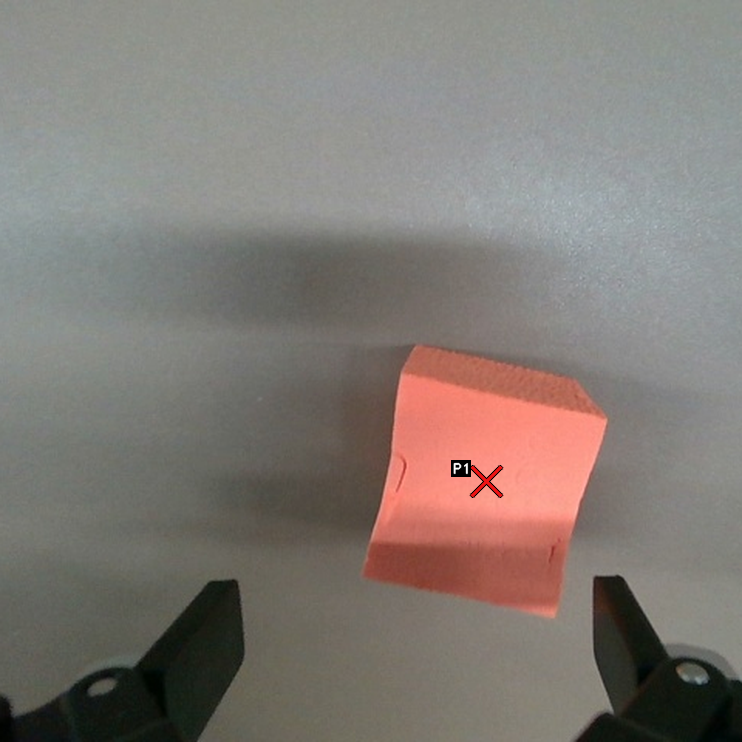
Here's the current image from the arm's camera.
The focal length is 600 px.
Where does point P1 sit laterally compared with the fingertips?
0.8 in to the right
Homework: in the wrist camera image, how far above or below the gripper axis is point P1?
0.9 in up
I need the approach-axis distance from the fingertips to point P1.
0.9 in
